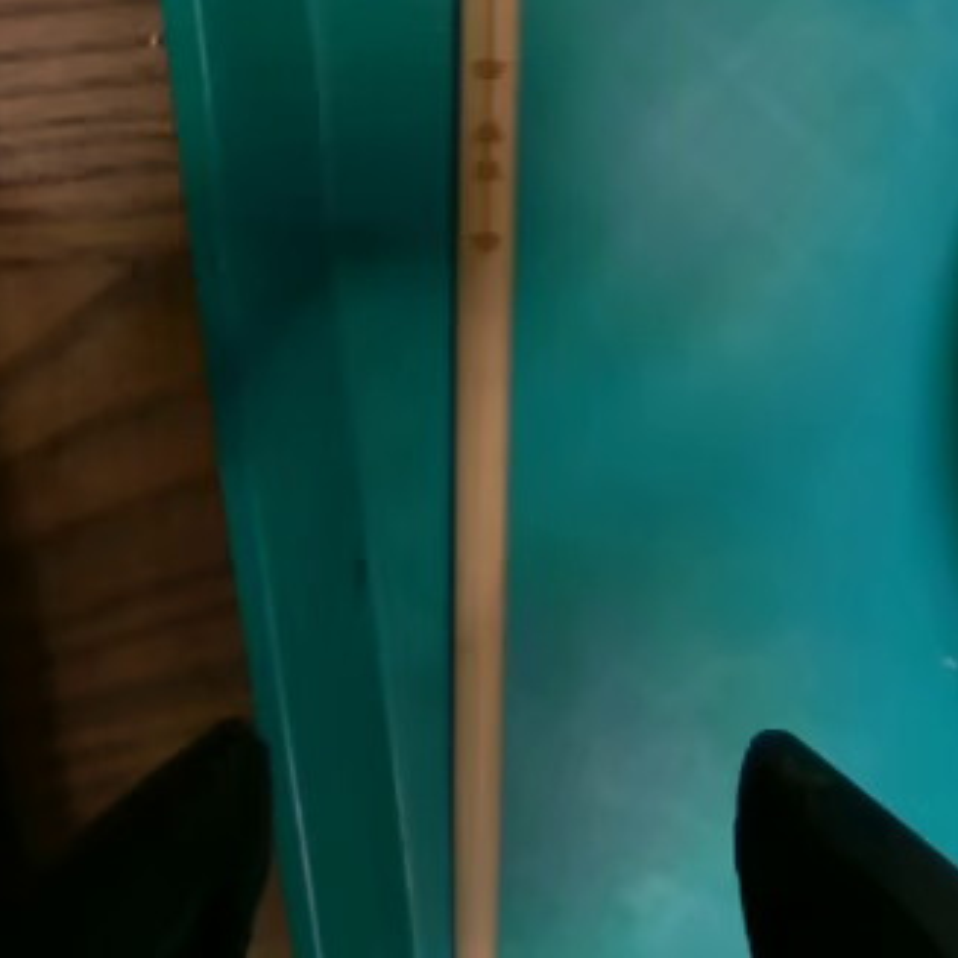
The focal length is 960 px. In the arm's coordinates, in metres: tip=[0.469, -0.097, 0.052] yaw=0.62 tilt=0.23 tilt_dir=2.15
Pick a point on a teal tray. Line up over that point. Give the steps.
Teal tray: at (830, 74)
Going straight down, the gripper lands at: (500, 581)
Offset right in the image: about 0.043 m
Offset up in the image: about 0.072 m
Image right, in the arm's axes = (cos(yaw), sin(yaw)) = (cos(0.62), sin(0.62)) = (0.814, 0.581)
Image up, in the arm's axes = (-sin(yaw), cos(yaw)) = (-0.581, 0.814)
Move = offset right * image right + offset up * image up = 0.043 * (0.814, 0.581) + 0.072 * (-0.581, 0.814) = (-0.007, 0.084) m
New position = tip + move = (0.469, -0.097) + (-0.007, 0.084) = (0.462, -0.013) m
Distance to move = sqrt((-0.007)^2 + 0.084^2) = 0.084 m
Lined up to begin with (within 0.02 m)? 0.084 >= 0.02, so no
